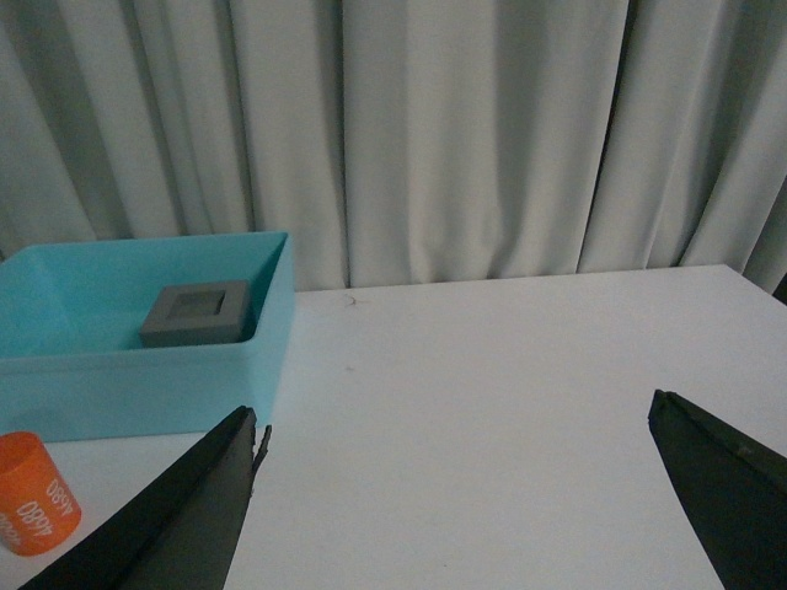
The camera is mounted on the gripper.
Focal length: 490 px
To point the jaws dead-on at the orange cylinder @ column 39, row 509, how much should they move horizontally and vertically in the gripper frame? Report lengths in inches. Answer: Left by 10.1 in, then down by 9.0 in
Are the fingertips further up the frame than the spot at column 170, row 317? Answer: No
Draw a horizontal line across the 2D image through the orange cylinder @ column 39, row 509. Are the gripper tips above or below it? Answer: Above
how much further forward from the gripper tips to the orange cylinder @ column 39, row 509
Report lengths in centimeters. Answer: Roughly 14.5 cm
